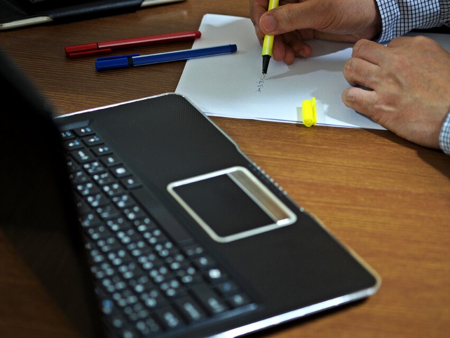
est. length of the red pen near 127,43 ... 15 centimetres.
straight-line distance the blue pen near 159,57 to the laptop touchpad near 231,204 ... 25 centimetres.
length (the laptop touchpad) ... 11 centimetres.
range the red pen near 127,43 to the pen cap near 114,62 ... 4 centimetres.
